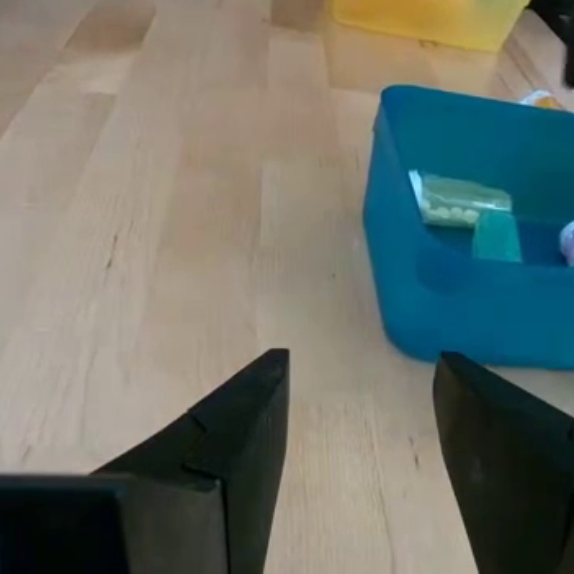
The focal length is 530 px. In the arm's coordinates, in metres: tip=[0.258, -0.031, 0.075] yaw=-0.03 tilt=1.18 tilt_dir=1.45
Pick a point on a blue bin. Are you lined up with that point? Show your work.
Blue bin: at (556, 321)
Spot straight below the gripper: (292, 543)
Error right in the picture ~ 0.094 m
Error up in the picture ~ 0.074 m
Picture right, in the arm's axes = (cos(yaw), sin(yaw)) = (cos(-0.03), sin(-0.03)) = (1.000, -0.030)
Picture up, in the arm's axes = (-sin(yaw), cos(yaw)) = (0.030, 1.000)
Move = error right * picture right + error up * picture up = 0.094 * (1.000, -0.030) + 0.074 * (0.030, 1.000) = (0.096, 0.071) m
Target = tip + move = (0.258, -0.031) + (0.096, 0.071) = (0.354, 0.040) m
Length of the move = sqrt(0.096**2 + 0.071**2) = 0.119 m
Lined up (within 0.02 m)? 0.119 >= 0.02, so no
